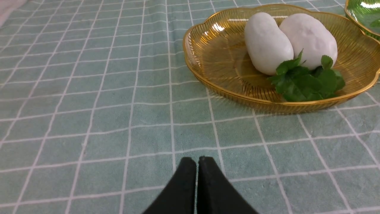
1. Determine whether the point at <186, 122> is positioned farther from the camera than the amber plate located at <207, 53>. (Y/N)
N
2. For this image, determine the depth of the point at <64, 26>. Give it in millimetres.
Around 517 mm
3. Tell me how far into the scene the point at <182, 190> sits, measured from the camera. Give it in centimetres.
Around 8.6 cm
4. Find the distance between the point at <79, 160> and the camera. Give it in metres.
Around 0.275 m
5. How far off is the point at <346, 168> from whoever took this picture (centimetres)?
Around 25.0 cm
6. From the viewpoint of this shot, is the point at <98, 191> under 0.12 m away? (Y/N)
N
